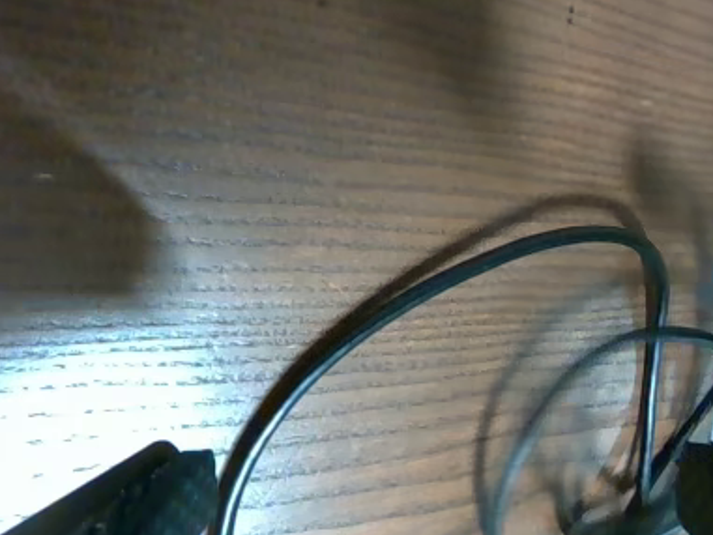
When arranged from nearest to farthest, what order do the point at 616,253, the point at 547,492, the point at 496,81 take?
the point at 496,81, the point at 616,253, the point at 547,492

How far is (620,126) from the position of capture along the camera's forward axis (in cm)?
16.0

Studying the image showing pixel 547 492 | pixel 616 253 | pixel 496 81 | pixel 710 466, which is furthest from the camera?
pixel 547 492

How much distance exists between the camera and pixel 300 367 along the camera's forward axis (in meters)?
0.141

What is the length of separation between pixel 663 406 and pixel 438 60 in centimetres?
16.3

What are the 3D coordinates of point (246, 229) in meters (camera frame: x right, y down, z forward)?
(-0.021, -0.008, 0.125)

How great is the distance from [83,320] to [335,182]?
54 mm

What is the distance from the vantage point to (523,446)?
0.186m

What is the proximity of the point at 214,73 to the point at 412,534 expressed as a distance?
13.6 cm

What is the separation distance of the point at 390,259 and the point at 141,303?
5.3 centimetres

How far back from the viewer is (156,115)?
11.2 centimetres

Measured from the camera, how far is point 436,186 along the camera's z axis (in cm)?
14.1

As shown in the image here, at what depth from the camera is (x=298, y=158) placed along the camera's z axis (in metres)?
0.125

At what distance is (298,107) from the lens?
0.398 feet

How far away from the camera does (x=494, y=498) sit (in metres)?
0.188

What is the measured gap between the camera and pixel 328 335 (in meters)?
0.142

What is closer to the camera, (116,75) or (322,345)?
(116,75)

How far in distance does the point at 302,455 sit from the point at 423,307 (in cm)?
4.6

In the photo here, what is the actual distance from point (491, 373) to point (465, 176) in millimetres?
59

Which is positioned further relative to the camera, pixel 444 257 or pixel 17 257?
pixel 444 257

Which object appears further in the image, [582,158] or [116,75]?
[582,158]

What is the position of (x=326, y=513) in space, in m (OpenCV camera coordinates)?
(-0.007, 0.063, 0.160)

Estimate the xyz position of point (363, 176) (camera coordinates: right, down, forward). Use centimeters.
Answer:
(0.2, -2.0, 13.2)
